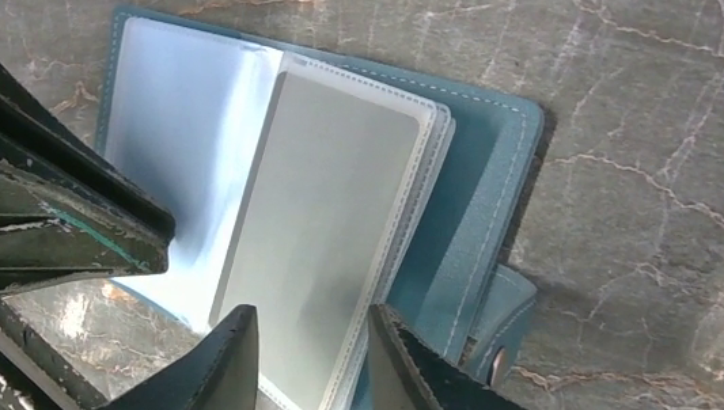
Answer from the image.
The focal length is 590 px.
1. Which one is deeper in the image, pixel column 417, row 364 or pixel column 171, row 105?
Pixel column 171, row 105.
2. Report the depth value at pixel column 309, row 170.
7 inches.
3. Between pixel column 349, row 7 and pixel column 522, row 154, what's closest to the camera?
Pixel column 522, row 154.
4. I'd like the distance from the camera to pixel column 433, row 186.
6 inches.
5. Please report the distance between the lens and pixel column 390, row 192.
6 inches.
